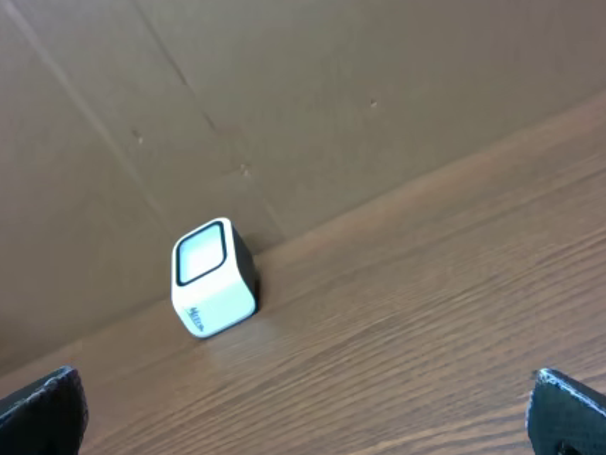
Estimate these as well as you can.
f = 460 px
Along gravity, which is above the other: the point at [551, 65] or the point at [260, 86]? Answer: The point at [260, 86] is higher.
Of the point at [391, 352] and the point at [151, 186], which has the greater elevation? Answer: The point at [151, 186] is higher.
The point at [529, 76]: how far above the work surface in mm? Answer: It's 56 millimeters up.
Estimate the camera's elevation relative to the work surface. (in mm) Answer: The camera is at 252 millimeters.
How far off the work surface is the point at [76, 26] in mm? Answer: It's 374 millimeters up.
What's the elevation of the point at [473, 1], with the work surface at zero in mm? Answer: It's 167 millimeters up.
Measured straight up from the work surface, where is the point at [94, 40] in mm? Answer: Its height is 350 millimeters.
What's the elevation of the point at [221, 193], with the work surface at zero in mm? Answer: It's 104 millimeters up.
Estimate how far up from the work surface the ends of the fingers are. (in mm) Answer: The drop is 189 millimeters.
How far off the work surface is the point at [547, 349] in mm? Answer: Its height is 0 millimeters.
